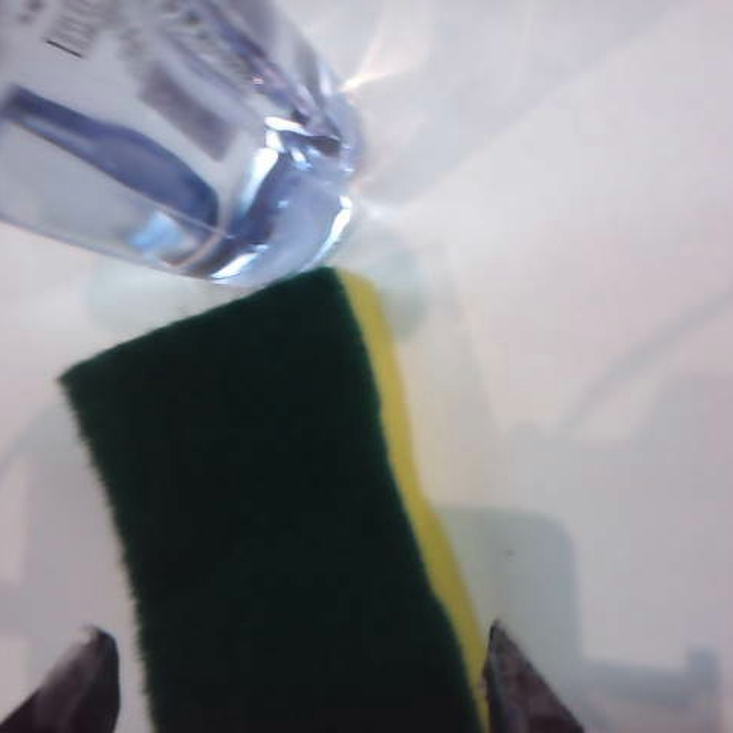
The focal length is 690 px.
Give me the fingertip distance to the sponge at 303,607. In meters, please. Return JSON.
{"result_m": 0.047}

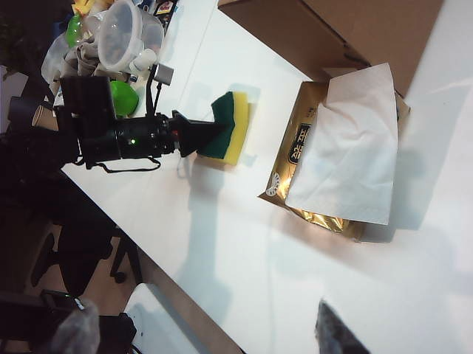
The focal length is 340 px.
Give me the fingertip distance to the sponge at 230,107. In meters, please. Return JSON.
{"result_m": 0.427}

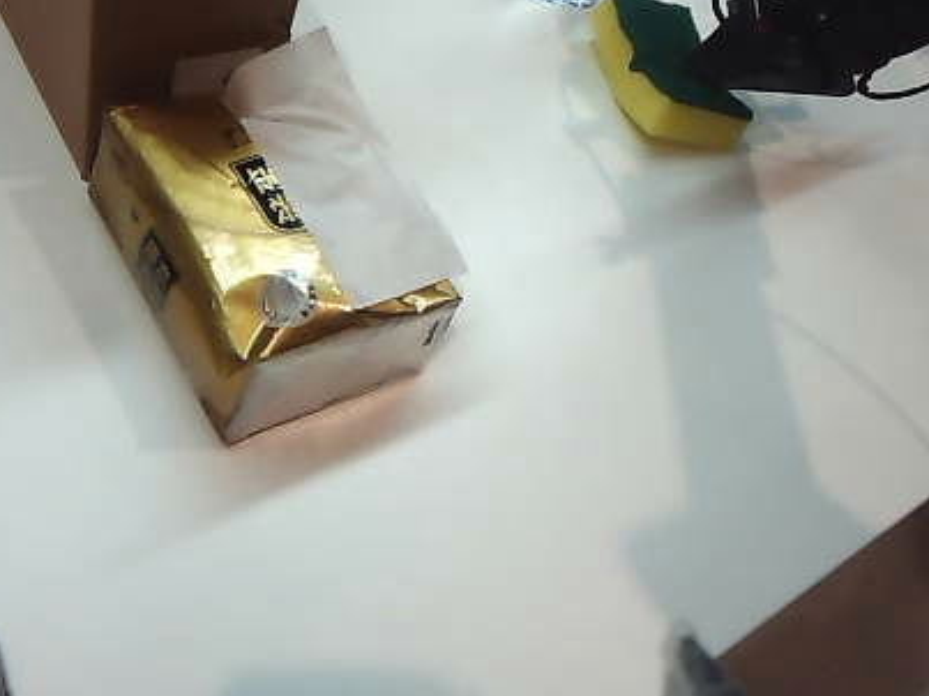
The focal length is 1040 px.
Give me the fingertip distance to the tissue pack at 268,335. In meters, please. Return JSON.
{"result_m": 0.292}

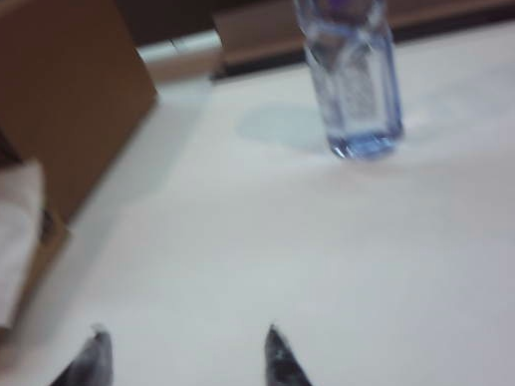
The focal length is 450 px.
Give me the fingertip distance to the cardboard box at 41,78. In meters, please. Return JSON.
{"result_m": 0.363}

